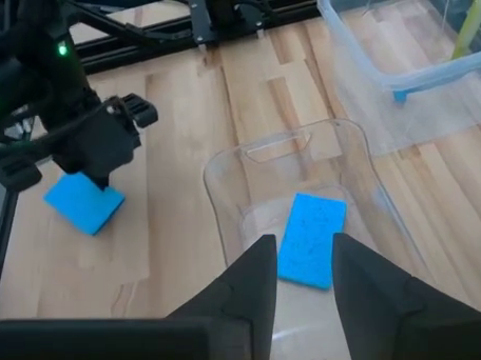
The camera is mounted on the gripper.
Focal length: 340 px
how far to the blue sponge near (84,203) from the fingertips 43.5 centimetres
Where does the small bin near (310,160) sit, left or right, with respect to the gripper? Right
What is the forward (approach-axis) distance from the jaw tips to the small bin near (310,160)? 30.0 centimetres
